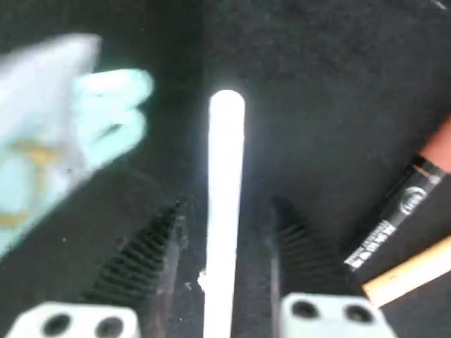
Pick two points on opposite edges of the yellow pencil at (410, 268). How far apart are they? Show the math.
True size: about 1.3 cm
Endpoints: (406, 260), (420, 285)
Size in the image = sqrt((420 - 406)^2 + (285 - 260)^2) = 29 px
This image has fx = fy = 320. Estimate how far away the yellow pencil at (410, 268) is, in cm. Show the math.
Distance = focal length * true size / size in the image = 320 * 1.3 / 29 = 14.3 cm
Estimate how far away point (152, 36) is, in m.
0.111
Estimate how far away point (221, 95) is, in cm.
11.5
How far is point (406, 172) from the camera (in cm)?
12.8
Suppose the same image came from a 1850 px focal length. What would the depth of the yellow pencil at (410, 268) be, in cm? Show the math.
Distance = focal length * true size / size in the image = 1850 * 1.3 / 29 = 82.9 cm
